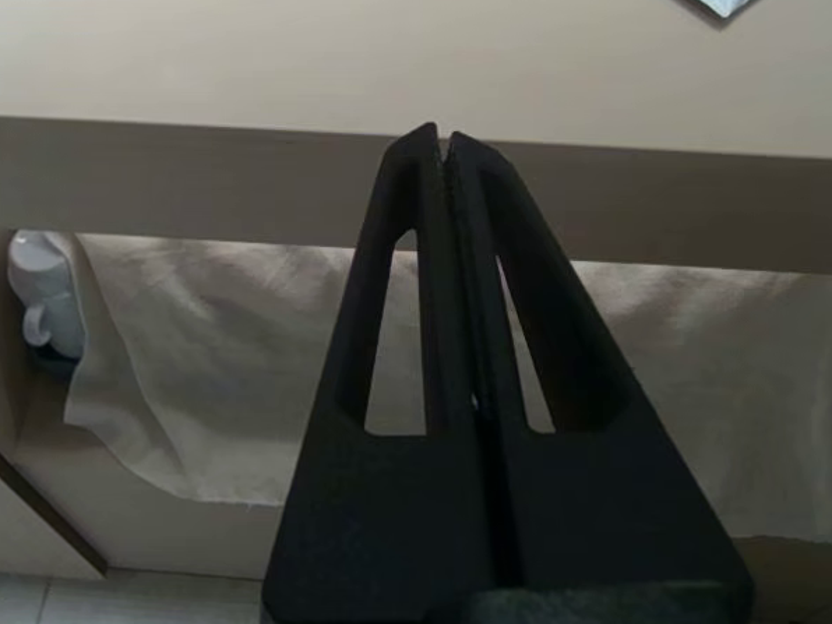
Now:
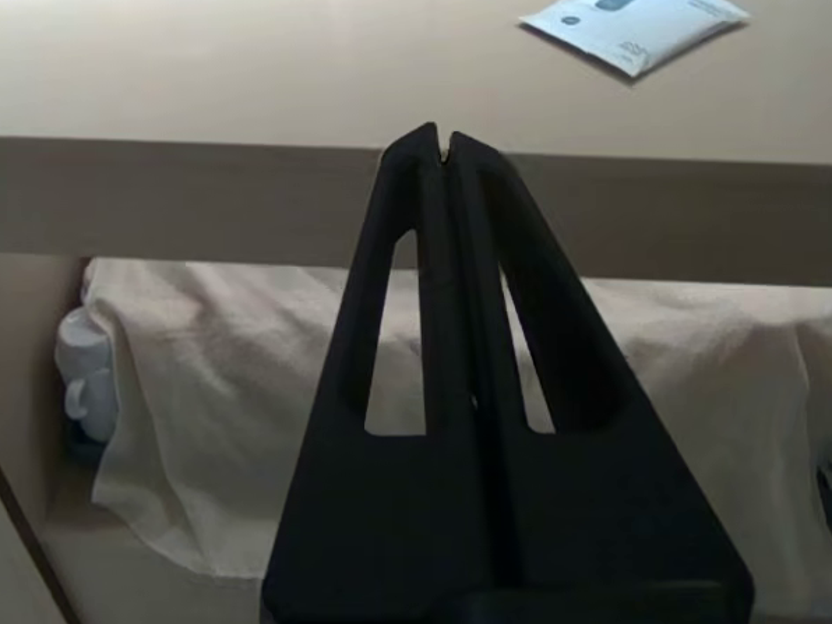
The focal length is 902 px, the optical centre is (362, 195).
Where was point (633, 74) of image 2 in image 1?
[723, 13]
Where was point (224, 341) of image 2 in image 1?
[199, 260]
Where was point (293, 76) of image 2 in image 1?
[267, 7]
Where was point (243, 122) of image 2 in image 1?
[199, 87]
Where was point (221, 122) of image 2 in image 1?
[168, 86]
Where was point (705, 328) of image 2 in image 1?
hidden
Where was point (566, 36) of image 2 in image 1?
out of view
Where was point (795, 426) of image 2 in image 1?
out of view
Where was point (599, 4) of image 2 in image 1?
out of view
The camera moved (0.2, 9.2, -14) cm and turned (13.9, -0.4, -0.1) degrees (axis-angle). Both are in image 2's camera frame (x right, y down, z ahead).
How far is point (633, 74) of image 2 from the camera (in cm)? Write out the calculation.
Match in image 1: (723, 13)
Lens distortion: small
Without the rotation = (723, 13) rotated by (-13.9, 0.4, 0.1) degrees = (724, 235)
Parallax in y = 235 - 74 = 161 px
Pixels from centre = 235 - 195 = 40 px
Depth = (focal length * move down - pixels from centre * move ahead) / parallax = (902 * 9.2 - 40 * (-14)) / 161 = (8298.4 - (-560)) / 161 = 8858.4 / 161 = 55.0 cm
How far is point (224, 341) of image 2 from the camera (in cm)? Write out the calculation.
Match in image 1: (199, 260)
Lens distortion: small
Without the rotation = (199, 260) rotated by (-13.9, 0.4, 0.1) degrees = (197, 488)
Parallax in y = 488 - 341 = 147 px
Pixels from centre = 488 - 195 = 293 px
Depth = (focal length * move down - pixels from centre * move ahead) / parallax = (902 * 9.2 - 293 * (-14)) / 147 = (8298.4 - (-4102)) / 147 = 12400.4 / 147 = 84.4 cm
